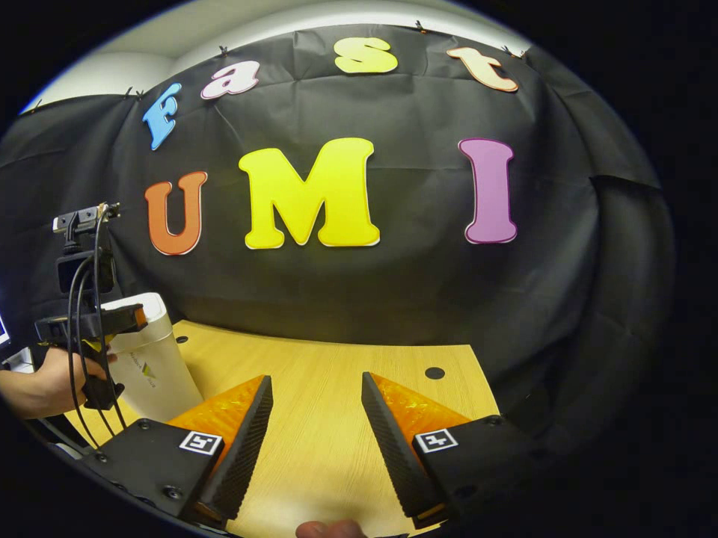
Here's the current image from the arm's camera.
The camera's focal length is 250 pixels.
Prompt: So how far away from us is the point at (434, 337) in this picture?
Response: 67cm

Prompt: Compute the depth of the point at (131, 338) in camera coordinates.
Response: 22cm

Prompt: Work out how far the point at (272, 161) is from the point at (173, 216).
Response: 39cm

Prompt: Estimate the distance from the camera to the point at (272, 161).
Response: 53cm

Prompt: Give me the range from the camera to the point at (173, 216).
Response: 58cm

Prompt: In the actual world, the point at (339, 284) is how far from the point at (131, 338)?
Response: 49cm

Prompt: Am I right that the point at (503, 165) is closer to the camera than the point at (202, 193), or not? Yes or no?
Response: yes

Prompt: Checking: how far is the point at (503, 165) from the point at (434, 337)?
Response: 58cm

